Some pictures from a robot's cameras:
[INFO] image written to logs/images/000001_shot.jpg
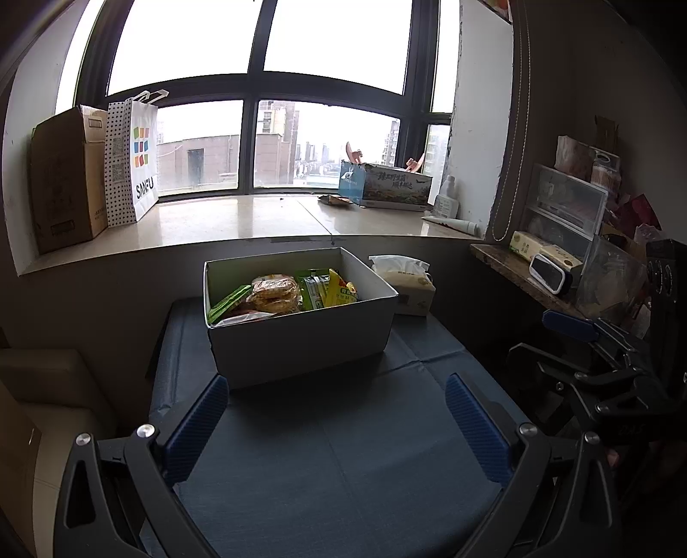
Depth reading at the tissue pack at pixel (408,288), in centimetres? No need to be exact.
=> The depth is 55 cm.
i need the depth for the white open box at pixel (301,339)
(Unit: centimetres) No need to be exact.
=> Roughly 37 cm from the viewpoint.
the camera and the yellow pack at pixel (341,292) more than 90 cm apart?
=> nope
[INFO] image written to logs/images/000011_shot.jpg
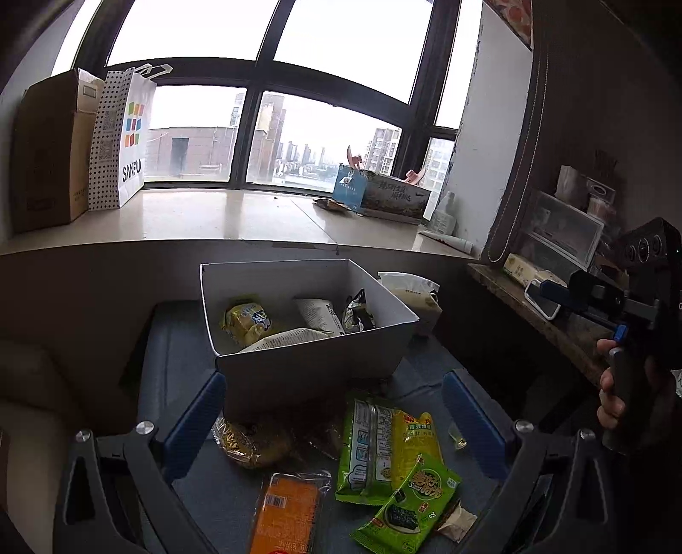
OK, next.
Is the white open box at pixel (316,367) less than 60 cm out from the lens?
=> yep
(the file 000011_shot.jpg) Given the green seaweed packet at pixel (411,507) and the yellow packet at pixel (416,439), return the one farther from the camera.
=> My answer is the yellow packet.
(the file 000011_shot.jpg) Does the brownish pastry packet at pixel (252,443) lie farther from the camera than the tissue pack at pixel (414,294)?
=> nope
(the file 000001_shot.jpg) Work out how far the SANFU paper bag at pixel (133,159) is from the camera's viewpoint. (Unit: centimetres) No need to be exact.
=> Around 54 cm.
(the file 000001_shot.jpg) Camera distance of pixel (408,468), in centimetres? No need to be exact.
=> The camera is 28 cm from pixel (408,468).
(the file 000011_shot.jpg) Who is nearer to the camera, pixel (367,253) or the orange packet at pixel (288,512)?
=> The orange packet at pixel (288,512) is nearer the lens.
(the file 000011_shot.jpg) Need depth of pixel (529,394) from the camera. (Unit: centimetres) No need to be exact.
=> Maybe 104 cm.
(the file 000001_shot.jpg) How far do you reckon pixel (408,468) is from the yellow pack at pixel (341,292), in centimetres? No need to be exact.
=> approx 30 cm
